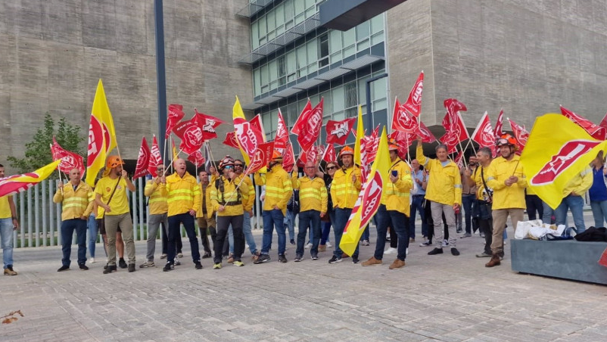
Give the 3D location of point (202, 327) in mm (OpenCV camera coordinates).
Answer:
(-968, 1498, 4951)

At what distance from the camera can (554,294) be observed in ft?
18.8

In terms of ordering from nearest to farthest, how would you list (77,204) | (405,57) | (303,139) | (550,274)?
(550,274)
(77,204)
(303,139)
(405,57)

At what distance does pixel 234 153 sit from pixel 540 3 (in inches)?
851

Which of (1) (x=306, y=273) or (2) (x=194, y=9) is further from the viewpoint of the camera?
(2) (x=194, y=9)

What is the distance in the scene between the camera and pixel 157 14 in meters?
12.3

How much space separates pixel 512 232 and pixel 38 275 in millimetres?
11028

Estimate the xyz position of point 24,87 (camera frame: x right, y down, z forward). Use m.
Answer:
(-15.58, -4.66, 29.40)

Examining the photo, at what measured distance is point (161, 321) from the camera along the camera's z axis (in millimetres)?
5239

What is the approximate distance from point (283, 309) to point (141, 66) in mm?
29871

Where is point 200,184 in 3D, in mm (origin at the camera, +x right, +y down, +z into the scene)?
(-1947, 252, 9820)

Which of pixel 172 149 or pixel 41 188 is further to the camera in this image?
pixel 41 188

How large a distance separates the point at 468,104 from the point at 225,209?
2070 centimetres

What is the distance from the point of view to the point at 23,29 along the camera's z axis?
29.3m

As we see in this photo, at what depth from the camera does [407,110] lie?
11.1 meters

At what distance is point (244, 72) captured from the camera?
120 ft

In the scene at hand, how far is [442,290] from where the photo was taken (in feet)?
20.5

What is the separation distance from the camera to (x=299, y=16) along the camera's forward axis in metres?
32.7

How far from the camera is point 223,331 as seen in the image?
476cm

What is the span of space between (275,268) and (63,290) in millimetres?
3286

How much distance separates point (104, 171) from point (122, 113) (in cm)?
2396

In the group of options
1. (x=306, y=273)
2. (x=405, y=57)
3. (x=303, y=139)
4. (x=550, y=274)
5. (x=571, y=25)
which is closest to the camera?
(x=550, y=274)
